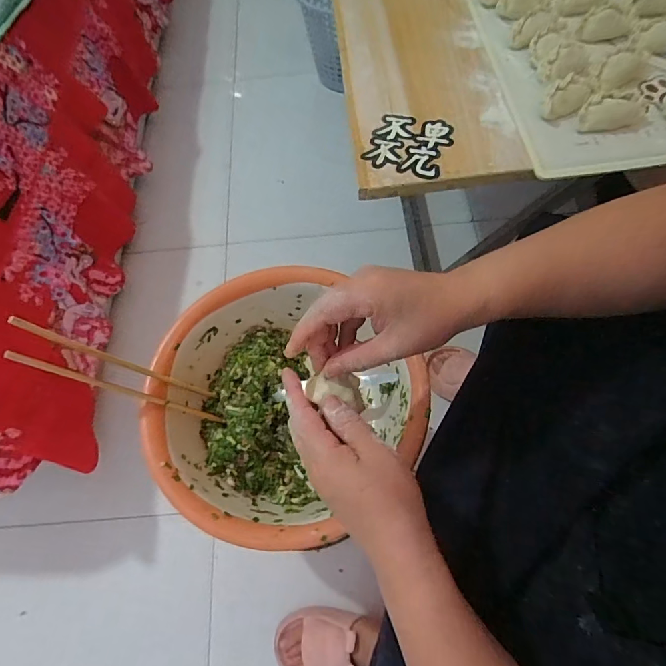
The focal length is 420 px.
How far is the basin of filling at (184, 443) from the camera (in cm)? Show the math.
Opposite edges: (140, 409), (430, 409)
Actual span ~ 32.7 cm
Span in pixels = 430 - 140 = 290 px
Depth = focal length * actual span / span in pixels = 420 * 32.7 / 290 = 47.4 cm
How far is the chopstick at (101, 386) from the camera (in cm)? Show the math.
Opposite edges: (4, 354), (222, 421)
Actual span ~ 22.7 cm
Span in pixels = sqrt((222 - 4)**2 + (421 - 354)**2) = 228 px
Depth = focal length * actual span / span in pixels = 420 * 22.7 / 228 = 41.8 cm
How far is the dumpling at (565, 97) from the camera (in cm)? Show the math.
Opposite edges: (540, 112), (590, 84)
Actual span ~ 5.3 cm
Span in pixels = sqrt((590 - 540)**2 + (112 - 84)**2) = 57 px
Depth = focal length * actual span / span in pixels = 420 * 5.3 / 57 = 39.1 cm
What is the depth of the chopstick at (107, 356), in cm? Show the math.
Opposite edges: (7, 319), (208, 396)
Actual span ~ 21.4 cm
Span in pixels = sqrt((208 - 7)**2 + (396 - 319)**2) = 215 px
Depth = focal length * actual span / span in pixels = 420 * 21.4 / 215 = 41.8 cm
